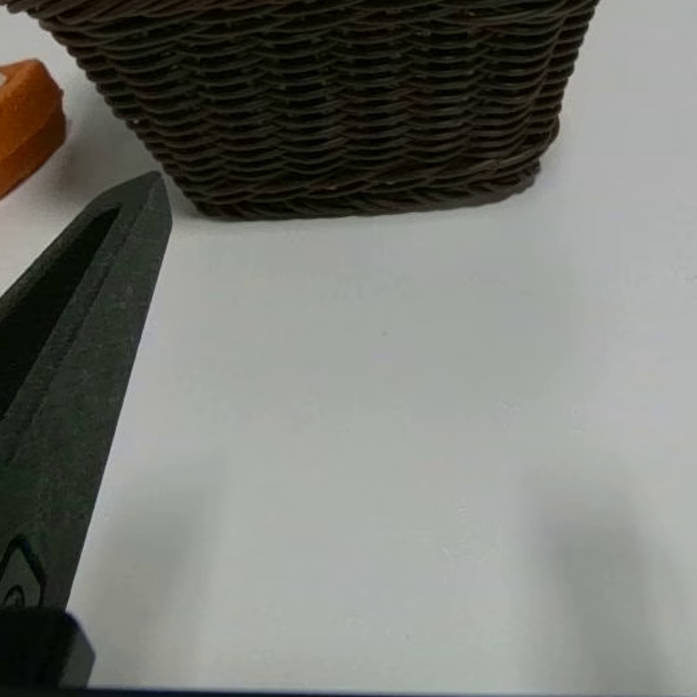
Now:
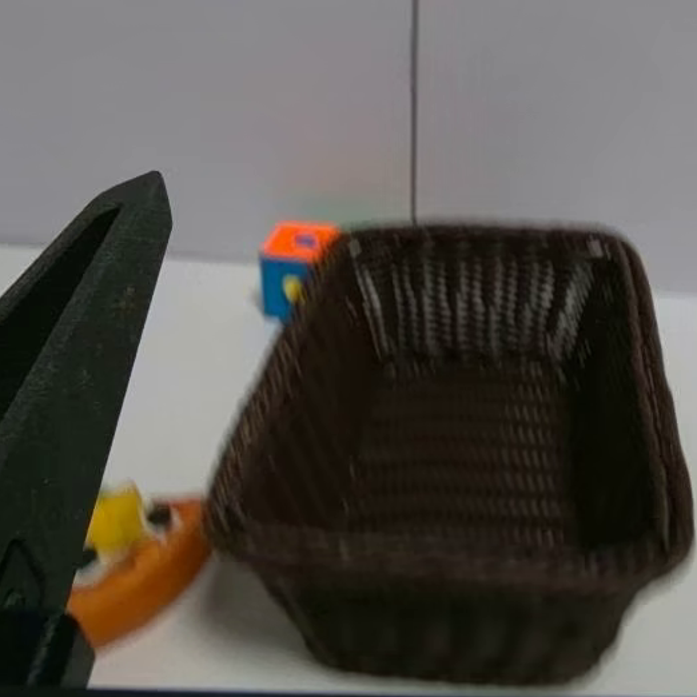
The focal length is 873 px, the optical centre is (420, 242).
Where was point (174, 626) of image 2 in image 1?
[19, 211]
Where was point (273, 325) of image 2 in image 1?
out of view
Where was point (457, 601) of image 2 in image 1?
[346, 33]
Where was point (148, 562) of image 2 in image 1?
out of view
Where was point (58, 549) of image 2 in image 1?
on the gripper
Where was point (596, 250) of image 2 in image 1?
out of view
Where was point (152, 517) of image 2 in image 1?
out of view
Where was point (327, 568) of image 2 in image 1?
out of view
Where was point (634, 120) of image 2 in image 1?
out of view
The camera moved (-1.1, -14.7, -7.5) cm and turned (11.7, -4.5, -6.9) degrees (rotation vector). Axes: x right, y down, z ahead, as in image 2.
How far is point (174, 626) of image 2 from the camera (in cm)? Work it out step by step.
Same point in image 1: (19, 211)
Lens distortion: small
With the camera's turn undone = (19, 211) rotated by (-11.7, 4.5, 6.9) degrees = (92, 345)
Disparity in y = 345 - 626 = -281 px
Pixels from centre = 345 - 242 = 103 px
Depth = (focal length * move down - pixels from centre * move ahead) / disparity = (873 * (-14.7) - 103 * (-7.5)) / (-281) = (-12833.1 - (-772.5)) / (-281) = -12060.6 / (-281) = 42.9 cm
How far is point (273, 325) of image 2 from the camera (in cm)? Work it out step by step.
Same point in image 1: out of view, so can't triangulate
Estimated depth: about 67.2 cm
